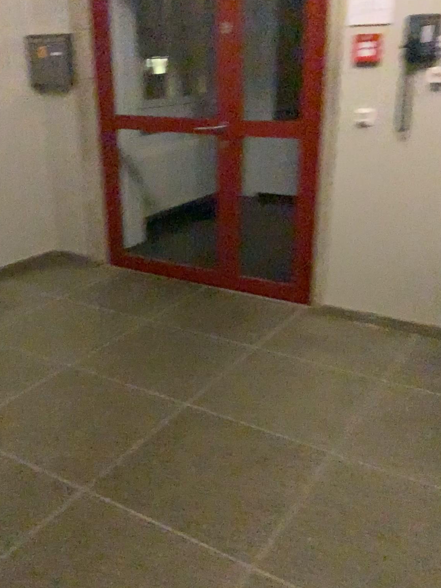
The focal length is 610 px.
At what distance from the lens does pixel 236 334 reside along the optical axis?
3.45 meters

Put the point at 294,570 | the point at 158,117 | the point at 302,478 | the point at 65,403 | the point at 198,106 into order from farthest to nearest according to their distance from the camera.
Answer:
1. the point at 198,106
2. the point at 158,117
3. the point at 65,403
4. the point at 302,478
5. the point at 294,570

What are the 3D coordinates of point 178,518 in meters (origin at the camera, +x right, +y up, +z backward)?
(-0.14, -0.76, -2.07)

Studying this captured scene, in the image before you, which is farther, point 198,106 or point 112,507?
point 198,106

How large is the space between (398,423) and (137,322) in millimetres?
1624

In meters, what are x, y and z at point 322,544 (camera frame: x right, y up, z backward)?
(0.32, -0.79, -1.96)

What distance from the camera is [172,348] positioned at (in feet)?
10.8

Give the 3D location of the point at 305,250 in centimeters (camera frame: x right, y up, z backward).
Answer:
(51, 26, -370)

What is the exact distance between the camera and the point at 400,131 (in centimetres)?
320

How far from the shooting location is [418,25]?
9.73 feet

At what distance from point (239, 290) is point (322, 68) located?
55.9 inches

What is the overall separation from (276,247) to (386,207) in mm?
1275

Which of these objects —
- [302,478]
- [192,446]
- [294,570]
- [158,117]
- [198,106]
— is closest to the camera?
[294,570]

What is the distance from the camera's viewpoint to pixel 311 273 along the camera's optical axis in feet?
12.3

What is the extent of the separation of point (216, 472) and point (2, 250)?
2.75 meters

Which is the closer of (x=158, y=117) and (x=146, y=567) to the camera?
(x=146, y=567)

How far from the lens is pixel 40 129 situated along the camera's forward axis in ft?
14.2

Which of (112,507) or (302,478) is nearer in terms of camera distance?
(112,507)

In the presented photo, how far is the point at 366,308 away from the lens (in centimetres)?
362

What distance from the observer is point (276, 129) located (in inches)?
141

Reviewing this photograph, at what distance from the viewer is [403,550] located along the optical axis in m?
1.94

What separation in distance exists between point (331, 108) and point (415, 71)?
19.2 inches

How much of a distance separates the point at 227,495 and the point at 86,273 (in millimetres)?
2556
